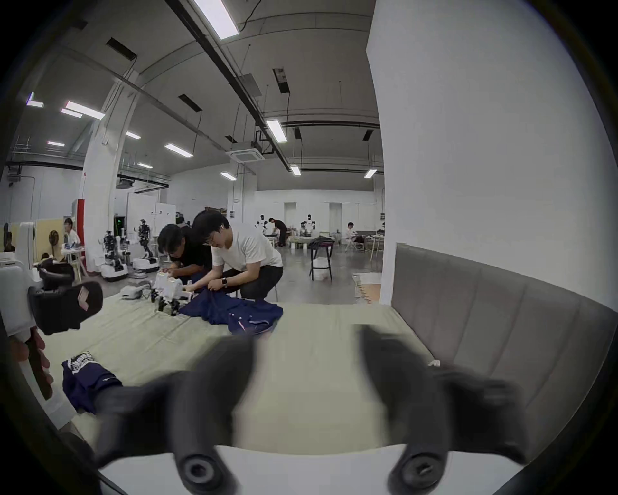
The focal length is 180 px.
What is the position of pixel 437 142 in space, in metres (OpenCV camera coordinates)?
(0.555, -0.452, 0.575)

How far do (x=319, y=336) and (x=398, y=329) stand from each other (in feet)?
1.21

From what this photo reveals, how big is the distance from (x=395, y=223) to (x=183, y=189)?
11104mm

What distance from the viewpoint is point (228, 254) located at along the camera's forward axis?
1217 millimetres

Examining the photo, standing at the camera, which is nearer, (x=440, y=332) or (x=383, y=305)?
(x=440, y=332)

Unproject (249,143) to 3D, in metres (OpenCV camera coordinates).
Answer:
(-1.852, -3.222, 4.903)

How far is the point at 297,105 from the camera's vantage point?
514.5 cm

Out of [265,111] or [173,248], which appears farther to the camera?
[265,111]

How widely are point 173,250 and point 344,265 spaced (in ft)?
13.08

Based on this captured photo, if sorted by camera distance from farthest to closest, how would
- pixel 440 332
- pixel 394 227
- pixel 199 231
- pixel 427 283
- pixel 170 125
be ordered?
1. pixel 170 125
2. pixel 394 227
3. pixel 199 231
4. pixel 427 283
5. pixel 440 332

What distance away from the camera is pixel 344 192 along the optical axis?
840.0 centimetres

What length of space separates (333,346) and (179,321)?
29.07 inches

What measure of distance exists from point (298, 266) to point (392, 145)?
3.68 m

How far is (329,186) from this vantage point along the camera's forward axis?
8490mm

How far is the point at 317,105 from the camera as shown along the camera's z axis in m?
5.11

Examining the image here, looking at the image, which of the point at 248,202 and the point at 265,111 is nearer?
the point at 265,111

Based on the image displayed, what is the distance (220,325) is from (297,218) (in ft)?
26.16

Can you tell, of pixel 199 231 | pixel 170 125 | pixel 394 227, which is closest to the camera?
pixel 199 231

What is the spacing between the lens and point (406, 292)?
816 mm

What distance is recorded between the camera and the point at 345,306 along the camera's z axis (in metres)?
1.03

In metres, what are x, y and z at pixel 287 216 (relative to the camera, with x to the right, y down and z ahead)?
(-1.030, -1.492, 8.530)

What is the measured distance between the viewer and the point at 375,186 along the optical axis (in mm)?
8367

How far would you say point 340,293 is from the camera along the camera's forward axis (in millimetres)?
2619
